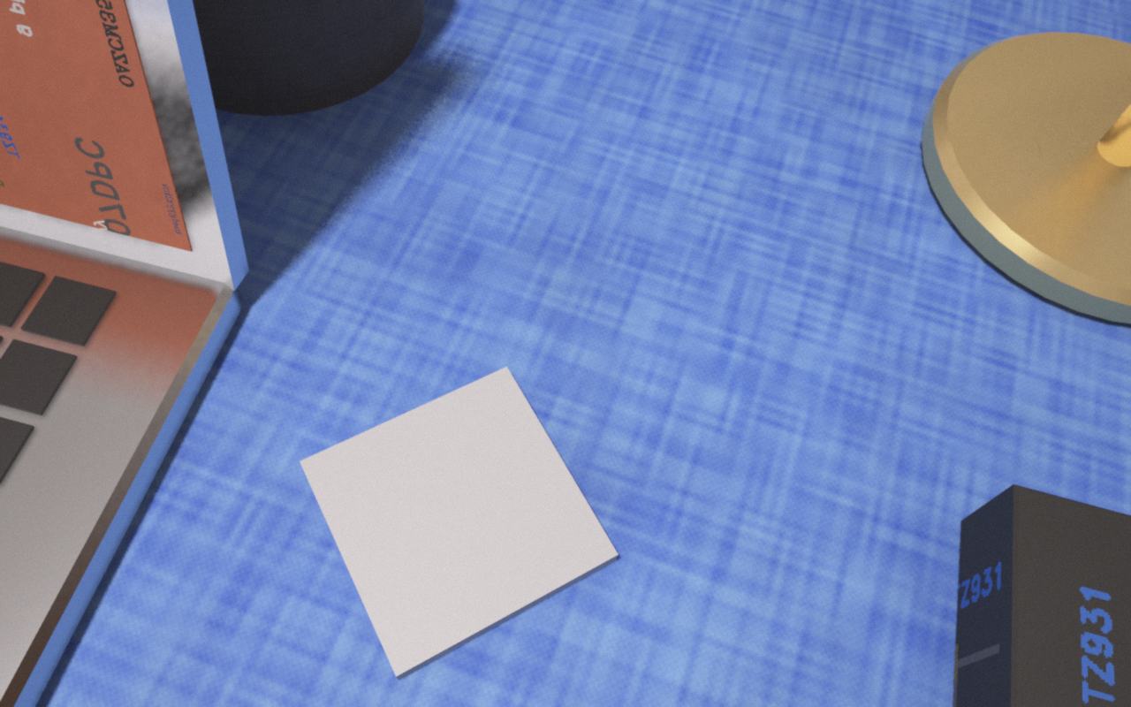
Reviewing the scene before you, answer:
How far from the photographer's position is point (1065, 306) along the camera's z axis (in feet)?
0.82

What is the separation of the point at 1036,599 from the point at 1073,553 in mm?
14

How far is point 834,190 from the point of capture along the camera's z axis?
0.27 metres

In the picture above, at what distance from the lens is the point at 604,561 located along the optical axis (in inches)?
7.90

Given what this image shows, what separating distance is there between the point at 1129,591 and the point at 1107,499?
4.6 centimetres

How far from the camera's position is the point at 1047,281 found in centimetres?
24.3

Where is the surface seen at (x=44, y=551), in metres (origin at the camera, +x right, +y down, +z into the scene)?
(-0.111, 0.042, 0.187)

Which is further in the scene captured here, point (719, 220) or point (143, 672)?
point (719, 220)

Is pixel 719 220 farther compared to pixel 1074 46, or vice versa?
pixel 1074 46

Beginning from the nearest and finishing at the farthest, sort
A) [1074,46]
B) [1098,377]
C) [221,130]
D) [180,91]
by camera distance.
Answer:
1. [180,91]
2. [1098,377]
3. [221,130]
4. [1074,46]

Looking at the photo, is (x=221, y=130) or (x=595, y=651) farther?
(x=221, y=130)

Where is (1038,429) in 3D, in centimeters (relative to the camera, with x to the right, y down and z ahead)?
(12.4, 2.0, 23.0)

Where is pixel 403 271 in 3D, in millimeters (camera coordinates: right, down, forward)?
(-45, -23, 241)

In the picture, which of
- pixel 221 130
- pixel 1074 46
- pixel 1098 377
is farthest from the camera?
pixel 1074 46

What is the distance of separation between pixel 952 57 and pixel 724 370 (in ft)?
0.50

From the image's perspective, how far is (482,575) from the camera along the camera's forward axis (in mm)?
197

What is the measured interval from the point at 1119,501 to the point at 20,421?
0.874 ft

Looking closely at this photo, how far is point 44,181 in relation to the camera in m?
0.21

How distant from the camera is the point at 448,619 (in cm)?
19.2

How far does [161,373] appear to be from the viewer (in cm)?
20.9

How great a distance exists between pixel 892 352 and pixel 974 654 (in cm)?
8.2

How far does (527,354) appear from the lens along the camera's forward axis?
231 millimetres

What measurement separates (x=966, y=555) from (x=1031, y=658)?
36 mm
